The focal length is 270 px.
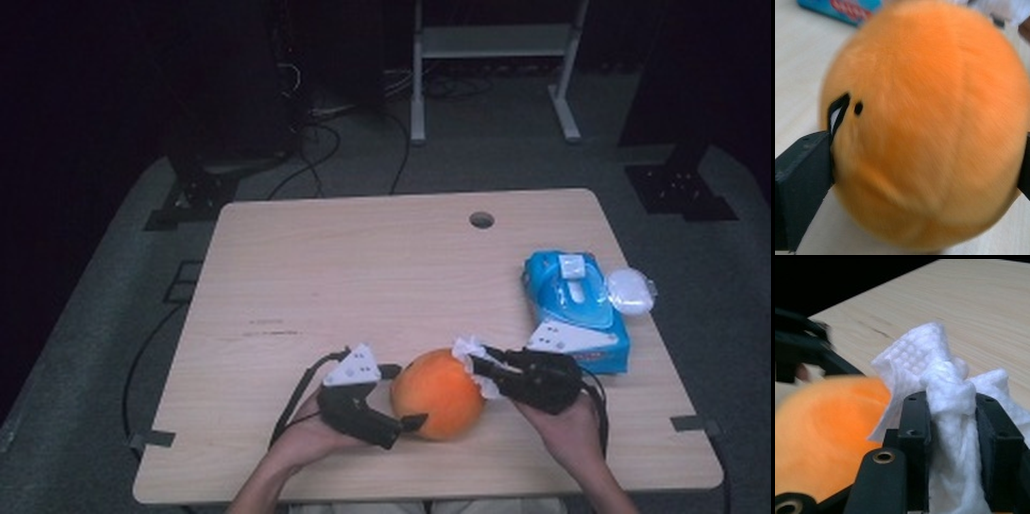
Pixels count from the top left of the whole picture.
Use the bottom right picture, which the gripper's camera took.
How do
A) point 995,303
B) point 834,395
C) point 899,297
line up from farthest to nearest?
point 899,297 > point 995,303 > point 834,395

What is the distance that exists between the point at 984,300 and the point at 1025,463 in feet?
1.364

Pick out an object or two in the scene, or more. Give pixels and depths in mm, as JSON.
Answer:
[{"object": "wipe", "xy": [950, 413], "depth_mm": 88}]

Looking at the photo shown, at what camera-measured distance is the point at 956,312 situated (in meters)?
0.423

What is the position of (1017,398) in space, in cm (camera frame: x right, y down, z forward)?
(11.2, 1.2, 25.8)

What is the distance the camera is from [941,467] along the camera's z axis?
8.5 centimetres

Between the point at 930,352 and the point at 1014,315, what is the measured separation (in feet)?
1.018

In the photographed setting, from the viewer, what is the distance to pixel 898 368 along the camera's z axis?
12.7cm

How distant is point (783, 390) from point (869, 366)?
0.113 m

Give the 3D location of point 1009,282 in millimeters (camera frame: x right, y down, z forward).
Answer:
(189, -184, 471)

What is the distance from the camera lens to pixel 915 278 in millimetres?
582

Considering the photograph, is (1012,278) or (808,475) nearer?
(808,475)

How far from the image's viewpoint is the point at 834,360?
203 millimetres

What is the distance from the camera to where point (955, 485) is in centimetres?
8.1

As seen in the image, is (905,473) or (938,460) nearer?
(905,473)

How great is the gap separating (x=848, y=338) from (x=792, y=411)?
0.306 meters

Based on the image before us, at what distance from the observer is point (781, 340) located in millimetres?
198

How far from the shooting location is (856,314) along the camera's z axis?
495 millimetres
